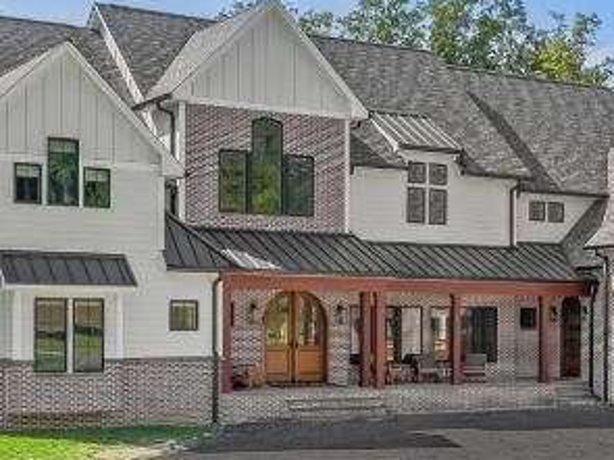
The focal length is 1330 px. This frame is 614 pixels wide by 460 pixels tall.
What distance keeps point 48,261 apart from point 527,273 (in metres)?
11.7

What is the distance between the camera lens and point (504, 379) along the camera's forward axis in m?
32.4

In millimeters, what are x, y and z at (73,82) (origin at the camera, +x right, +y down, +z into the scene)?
(-4219, -2708, 25296)

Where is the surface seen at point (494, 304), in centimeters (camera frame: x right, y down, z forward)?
(459, 184, 3237)

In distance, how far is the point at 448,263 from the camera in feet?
101

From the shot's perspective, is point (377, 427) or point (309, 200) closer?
point (377, 427)

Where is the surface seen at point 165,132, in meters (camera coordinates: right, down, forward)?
(-2.97, -2.09, 29.13)

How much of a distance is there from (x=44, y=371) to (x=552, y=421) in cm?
971

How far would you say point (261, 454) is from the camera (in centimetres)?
2070

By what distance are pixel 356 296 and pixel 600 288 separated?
5.85 m

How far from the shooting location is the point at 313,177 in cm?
2969

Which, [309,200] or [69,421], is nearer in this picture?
[69,421]

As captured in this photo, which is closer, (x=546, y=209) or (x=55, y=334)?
(x=55, y=334)

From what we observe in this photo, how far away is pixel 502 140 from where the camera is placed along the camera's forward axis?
1339 inches

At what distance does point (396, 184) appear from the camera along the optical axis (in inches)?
1235

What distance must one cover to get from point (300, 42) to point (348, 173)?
3119mm

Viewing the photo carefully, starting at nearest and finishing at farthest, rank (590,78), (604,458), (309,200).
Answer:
(604,458)
(309,200)
(590,78)

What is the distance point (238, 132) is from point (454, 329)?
6.73m

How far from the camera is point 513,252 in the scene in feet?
106

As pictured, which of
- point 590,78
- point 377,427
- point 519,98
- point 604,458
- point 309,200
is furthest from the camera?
point 590,78

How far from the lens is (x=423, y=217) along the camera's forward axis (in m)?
31.7

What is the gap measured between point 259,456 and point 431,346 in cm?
1226

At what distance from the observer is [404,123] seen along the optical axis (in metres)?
32.4
